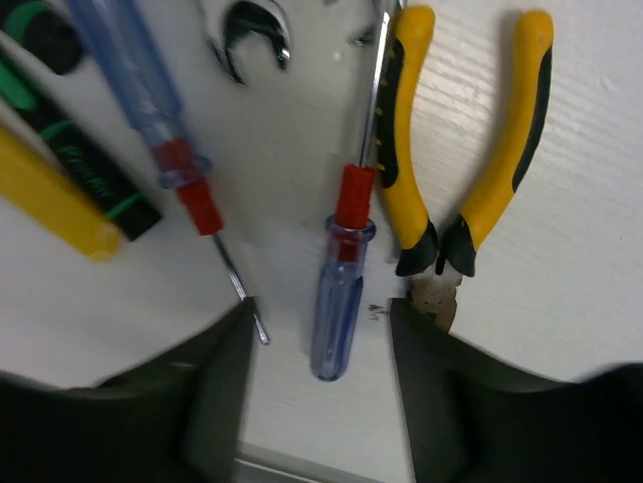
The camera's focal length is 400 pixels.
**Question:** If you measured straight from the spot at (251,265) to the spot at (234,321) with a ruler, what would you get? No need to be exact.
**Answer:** Around 6 centimeters.

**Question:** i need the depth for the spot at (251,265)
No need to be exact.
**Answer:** Around 18 centimeters.

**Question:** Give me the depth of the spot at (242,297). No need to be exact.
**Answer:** Around 18 centimeters.

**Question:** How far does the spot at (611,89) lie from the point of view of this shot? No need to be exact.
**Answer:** Around 14 centimeters.

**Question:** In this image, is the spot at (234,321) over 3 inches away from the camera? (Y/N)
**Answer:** Y.

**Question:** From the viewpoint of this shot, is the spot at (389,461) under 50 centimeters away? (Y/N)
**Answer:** Y.

